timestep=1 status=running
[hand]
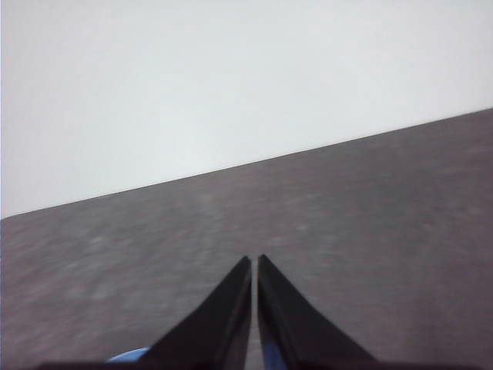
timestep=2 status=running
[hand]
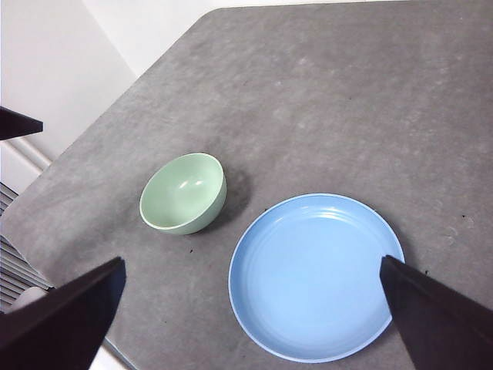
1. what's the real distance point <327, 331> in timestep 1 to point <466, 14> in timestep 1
Best guess: 725 mm.
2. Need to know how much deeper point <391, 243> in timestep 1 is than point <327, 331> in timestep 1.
Roughly 374 mm.
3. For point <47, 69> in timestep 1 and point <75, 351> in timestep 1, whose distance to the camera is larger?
Point <47, 69> in timestep 1 is the more distant one.
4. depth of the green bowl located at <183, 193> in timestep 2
Roughly 575 mm.
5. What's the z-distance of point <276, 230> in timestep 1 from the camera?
It's about 541 mm away.
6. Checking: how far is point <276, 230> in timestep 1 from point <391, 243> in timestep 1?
Best guess: 169 mm.
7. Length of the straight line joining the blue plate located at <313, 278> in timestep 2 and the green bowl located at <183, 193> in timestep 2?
About 268 mm apart.
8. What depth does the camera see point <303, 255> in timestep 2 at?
Its depth is about 426 mm.
